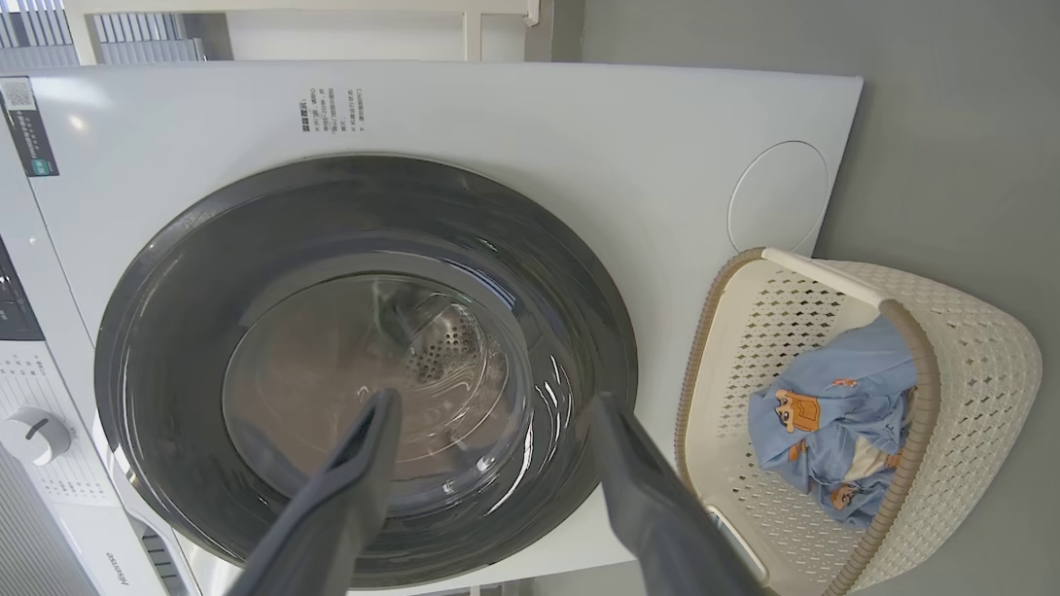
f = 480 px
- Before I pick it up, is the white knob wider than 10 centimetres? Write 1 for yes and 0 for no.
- 0
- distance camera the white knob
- I'd estimate 40.0 centimetres.
